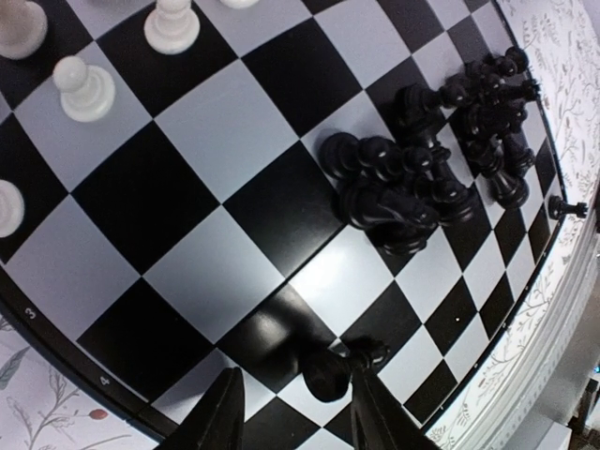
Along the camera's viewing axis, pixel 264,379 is 103 mm out.
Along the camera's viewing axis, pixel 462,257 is 136 mm out.
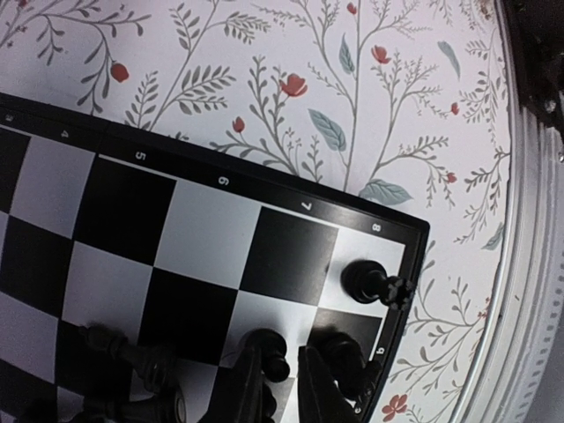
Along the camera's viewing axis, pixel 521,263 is 165 mm out.
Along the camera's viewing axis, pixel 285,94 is 129 mm out.
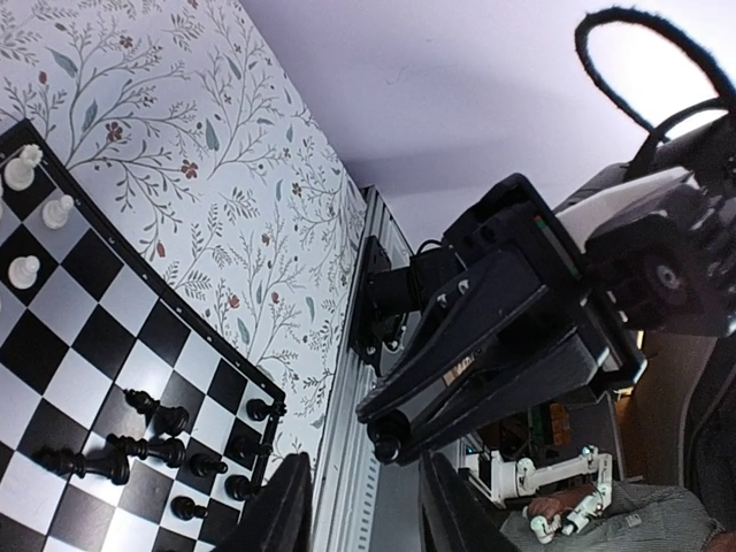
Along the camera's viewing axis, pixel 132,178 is 240 mm out.
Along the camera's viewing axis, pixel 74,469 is 135 mm out.
